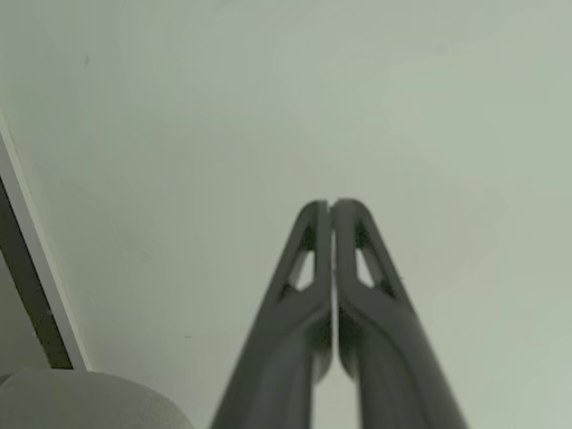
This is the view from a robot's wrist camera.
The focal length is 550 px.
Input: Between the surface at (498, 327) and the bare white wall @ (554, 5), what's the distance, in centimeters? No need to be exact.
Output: 52 centimeters
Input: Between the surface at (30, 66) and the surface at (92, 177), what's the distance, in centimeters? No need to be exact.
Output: 17 centimeters
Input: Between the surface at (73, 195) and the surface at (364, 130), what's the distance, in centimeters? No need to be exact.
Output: 42 centimeters
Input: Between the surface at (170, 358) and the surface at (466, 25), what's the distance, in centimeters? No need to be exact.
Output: 73 centimeters
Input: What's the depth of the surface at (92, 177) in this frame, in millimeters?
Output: 768 millimeters
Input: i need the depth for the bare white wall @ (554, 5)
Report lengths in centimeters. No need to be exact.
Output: 57 centimeters
